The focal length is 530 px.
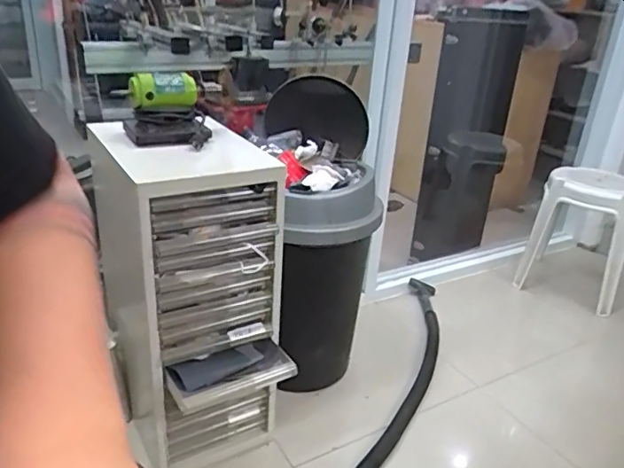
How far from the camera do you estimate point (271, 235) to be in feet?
3.466

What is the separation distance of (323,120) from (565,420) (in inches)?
40.23

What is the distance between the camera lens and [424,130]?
2.514 metres

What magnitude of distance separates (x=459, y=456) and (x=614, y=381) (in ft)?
1.794

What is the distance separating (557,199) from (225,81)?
1338 mm

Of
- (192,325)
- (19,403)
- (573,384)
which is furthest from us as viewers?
(573,384)

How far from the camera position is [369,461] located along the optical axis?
3.950 feet

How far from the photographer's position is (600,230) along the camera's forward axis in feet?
7.108

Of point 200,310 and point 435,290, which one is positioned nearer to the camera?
point 200,310

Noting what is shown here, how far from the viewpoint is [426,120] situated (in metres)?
2.467

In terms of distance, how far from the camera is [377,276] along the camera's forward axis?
6.228 feet

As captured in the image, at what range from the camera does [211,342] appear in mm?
1126

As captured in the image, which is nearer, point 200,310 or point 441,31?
point 200,310

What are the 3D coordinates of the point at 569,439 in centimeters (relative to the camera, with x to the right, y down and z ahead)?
(66.3, 52.8, 137.6)

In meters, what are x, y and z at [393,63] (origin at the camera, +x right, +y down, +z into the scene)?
(0.251, -0.522, 1.634)

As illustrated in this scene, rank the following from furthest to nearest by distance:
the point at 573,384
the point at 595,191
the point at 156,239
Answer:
the point at 595,191, the point at 573,384, the point at 156,239

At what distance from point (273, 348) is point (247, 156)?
415 mm

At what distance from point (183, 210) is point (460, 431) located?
90.8 centimetres

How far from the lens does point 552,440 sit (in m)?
1.376

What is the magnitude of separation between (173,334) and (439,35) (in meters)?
1.795

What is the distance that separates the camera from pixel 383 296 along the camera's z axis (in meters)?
1.943

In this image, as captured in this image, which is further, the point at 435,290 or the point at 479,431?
the point at 435,290

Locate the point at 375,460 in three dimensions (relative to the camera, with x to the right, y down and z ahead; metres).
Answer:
(0.149, 0.531, 1.252)
